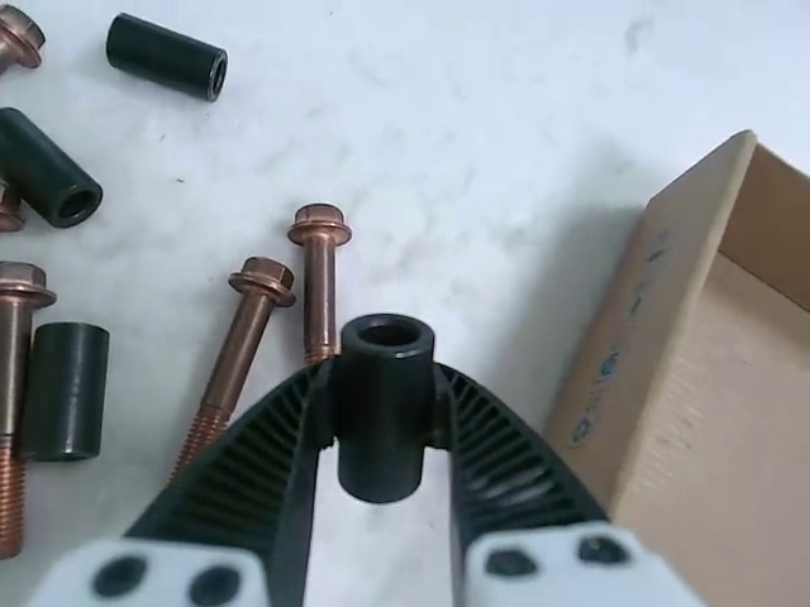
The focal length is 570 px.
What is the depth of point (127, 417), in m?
0.167
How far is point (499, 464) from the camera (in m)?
0.099
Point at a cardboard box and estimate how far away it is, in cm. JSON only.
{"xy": [709, 378], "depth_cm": 22.1}
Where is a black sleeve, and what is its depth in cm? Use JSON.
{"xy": [384, 411], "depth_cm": 12.0}
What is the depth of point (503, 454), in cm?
10.2
